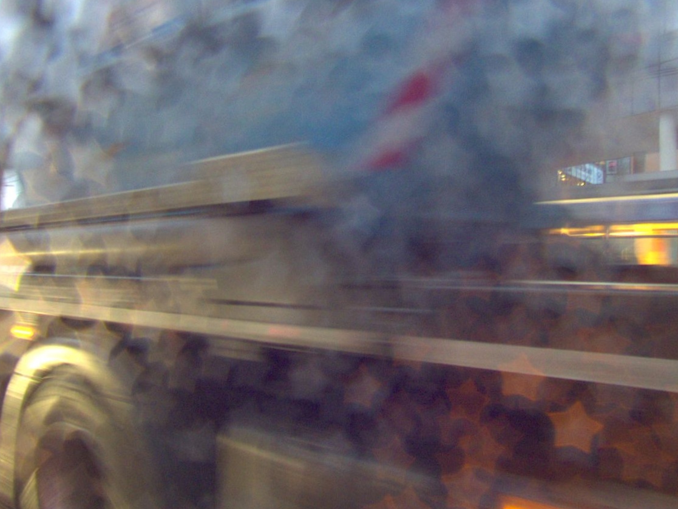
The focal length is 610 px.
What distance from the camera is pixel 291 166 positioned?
7.27 feet

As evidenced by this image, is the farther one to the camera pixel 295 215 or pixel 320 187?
pixel 320 187

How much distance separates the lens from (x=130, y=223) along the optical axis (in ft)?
7.58

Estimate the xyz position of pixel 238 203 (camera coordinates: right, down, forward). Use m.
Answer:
(-0.33, -0.16, 1.99)

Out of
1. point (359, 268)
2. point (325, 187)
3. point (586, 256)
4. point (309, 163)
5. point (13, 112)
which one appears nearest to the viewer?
point (586, 256)

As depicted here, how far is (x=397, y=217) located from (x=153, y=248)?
91 centimetres

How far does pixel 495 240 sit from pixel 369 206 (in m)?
1.37

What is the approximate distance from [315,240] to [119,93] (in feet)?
3.92

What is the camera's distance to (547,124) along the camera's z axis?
9.67 ft

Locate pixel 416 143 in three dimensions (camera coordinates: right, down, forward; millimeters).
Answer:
(281, -398, 2238)

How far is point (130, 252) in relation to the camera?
6.65ft

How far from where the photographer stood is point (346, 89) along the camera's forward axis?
6.44 feet

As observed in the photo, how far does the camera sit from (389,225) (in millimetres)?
2672

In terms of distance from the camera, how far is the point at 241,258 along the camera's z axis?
1.77 metres

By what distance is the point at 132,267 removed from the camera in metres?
2.47

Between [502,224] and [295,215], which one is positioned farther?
[502,224]

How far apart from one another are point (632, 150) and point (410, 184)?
0.81 meters

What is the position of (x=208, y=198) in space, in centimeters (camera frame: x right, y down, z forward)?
(-40, -17, 184)

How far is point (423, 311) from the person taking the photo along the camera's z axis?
289 centimetres

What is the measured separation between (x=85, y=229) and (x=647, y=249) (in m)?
2.09

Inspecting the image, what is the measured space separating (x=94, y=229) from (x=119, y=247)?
557mm

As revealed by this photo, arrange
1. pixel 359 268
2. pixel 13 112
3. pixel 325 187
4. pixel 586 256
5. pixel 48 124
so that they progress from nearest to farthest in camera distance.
pixel 586 256
pixel 325 187
pixel 359 268
pixel 48 124
pixel 13 112
